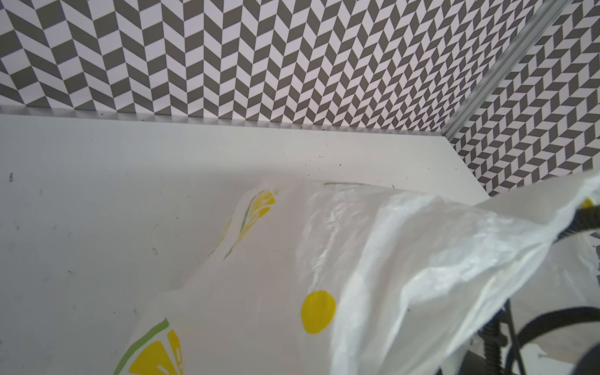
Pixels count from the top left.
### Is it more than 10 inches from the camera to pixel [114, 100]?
yes

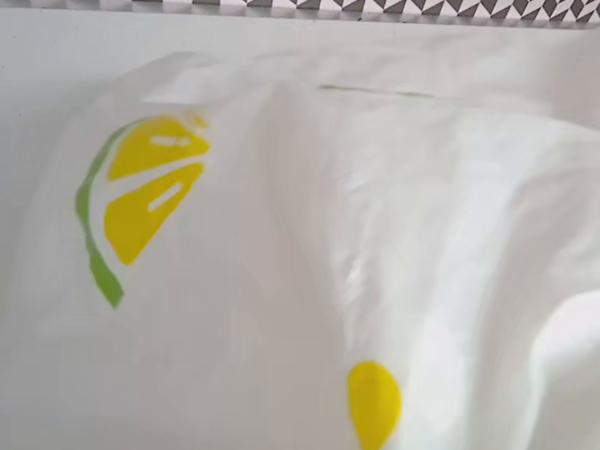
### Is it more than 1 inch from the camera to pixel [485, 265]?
yes

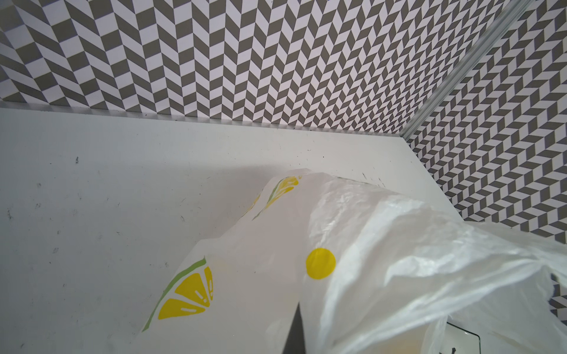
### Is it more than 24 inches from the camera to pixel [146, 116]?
no

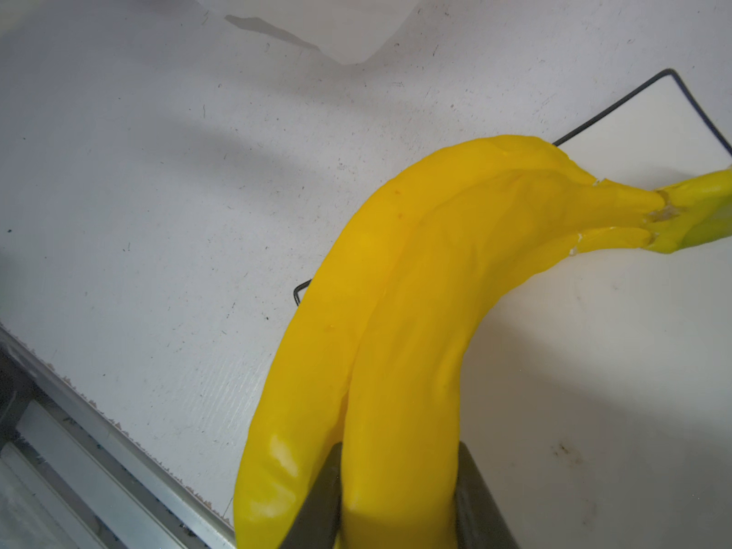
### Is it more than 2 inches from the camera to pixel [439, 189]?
yes

